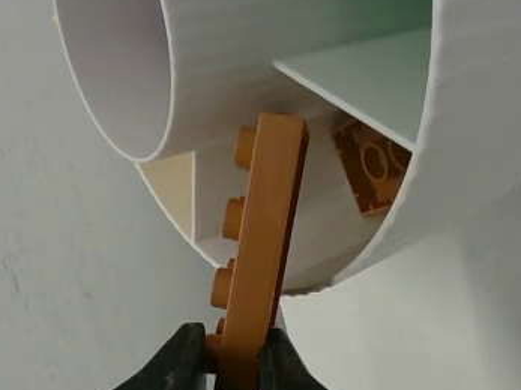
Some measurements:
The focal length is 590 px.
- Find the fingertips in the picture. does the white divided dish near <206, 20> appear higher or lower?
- Higher.
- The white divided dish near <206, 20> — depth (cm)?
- 11.4 cm.
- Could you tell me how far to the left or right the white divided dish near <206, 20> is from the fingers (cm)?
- 0.4 cm to the left.
